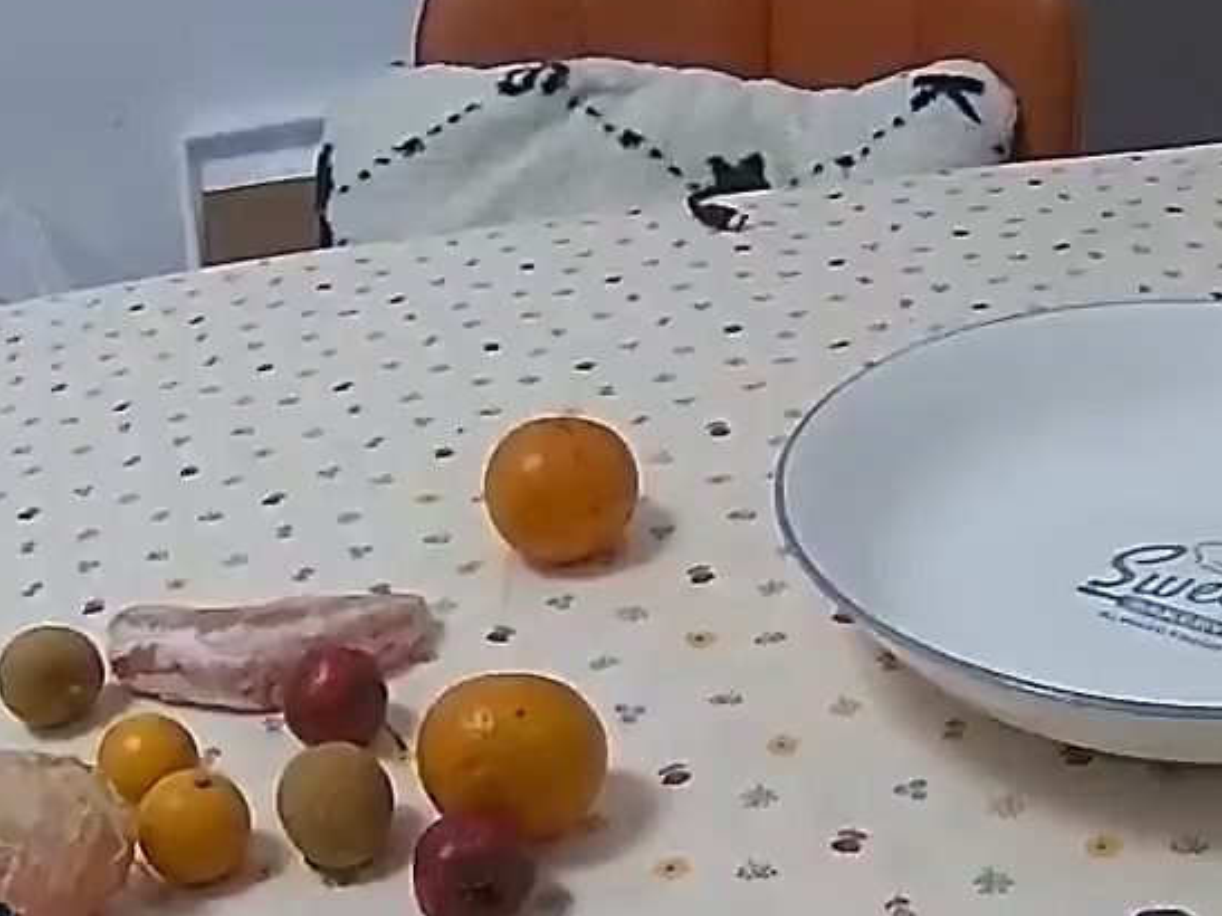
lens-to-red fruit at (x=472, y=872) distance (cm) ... 32.0
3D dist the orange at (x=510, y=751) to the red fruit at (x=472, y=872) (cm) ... 2.7
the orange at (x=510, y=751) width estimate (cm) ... 4.0
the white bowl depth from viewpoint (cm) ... 41.6
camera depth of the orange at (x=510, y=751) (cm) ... 33.5
